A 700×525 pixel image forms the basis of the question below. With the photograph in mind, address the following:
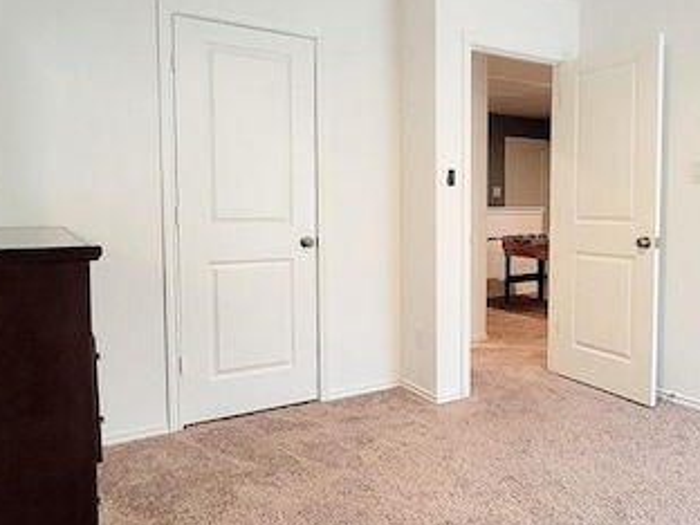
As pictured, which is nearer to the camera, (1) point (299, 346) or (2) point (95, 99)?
(2) point (95, 99)

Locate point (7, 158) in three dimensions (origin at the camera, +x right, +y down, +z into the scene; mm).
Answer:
(-1347, -432, 2704)

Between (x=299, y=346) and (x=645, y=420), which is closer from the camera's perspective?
(x=645, y=420)

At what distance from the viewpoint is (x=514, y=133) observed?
24.8ft

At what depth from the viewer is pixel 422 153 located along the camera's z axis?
3.29m

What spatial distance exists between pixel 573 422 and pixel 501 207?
4871 millimetres

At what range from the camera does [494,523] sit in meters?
2.04

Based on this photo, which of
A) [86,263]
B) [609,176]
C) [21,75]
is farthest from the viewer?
[609,176]

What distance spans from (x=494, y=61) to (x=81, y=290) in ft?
14.7

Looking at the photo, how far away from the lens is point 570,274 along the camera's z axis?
356 cm

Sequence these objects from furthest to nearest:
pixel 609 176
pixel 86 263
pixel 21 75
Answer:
1. pixel 609 176
2. pixel 21 75
3. pixel 86 263

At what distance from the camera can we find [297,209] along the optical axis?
130 inches

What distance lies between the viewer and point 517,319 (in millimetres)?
5538

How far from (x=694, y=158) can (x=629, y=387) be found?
1.31 meters

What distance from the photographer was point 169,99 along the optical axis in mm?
2976

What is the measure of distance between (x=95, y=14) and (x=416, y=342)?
2245 millimetres

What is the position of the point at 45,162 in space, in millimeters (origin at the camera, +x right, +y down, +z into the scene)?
(-1235, -427, 2770)

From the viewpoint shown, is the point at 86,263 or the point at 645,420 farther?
the point at 645,420

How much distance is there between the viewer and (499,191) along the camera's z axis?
24.5ft

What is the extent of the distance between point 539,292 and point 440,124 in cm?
407

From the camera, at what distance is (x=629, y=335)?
3.16 m

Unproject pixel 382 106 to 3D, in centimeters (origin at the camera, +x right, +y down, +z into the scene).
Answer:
(22, -90, 345)

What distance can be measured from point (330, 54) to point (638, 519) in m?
2.66
